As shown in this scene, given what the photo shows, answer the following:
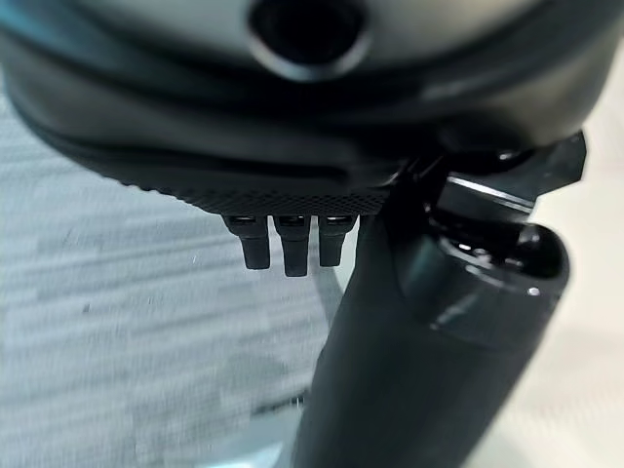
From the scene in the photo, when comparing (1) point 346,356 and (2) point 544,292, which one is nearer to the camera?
(2) point 544,292

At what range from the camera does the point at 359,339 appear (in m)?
0.08

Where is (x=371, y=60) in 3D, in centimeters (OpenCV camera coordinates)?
(0.8, -3.1, 4.9)

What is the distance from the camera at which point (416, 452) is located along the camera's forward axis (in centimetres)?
7.8

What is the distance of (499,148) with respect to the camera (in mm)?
60

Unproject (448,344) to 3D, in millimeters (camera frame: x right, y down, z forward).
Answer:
(28, 22, 67)

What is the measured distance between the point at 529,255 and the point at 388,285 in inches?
1.25

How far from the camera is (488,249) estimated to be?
6.3 cm

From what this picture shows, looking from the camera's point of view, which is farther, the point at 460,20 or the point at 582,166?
the point at 582,166

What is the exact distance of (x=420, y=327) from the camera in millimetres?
69

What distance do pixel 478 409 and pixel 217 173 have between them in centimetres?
8.3

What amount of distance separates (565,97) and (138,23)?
71 millimetres

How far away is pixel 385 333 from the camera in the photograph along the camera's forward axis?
75 millimetres

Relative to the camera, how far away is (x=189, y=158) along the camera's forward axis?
0.207 feet

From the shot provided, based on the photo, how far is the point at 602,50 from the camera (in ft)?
0.17

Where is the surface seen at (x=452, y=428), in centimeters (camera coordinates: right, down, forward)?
(3.1, 4.5, 7.3)

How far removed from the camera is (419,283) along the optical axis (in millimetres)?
67

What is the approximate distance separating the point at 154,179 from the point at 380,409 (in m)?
0.08

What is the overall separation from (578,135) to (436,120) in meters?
0.05

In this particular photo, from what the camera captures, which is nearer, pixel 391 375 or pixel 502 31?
pixel 502 31

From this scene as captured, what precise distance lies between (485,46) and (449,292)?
4.5 cm
